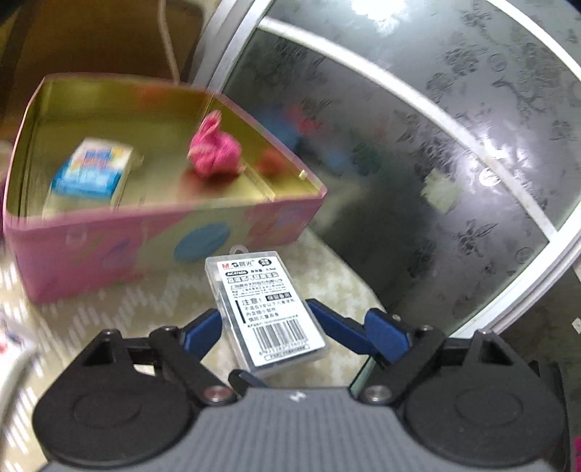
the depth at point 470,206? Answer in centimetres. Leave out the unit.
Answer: 36.4
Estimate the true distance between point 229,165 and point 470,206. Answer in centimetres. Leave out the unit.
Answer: 36.3
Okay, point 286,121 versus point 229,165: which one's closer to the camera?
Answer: point 229,165
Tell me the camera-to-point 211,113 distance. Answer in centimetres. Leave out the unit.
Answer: 40.5
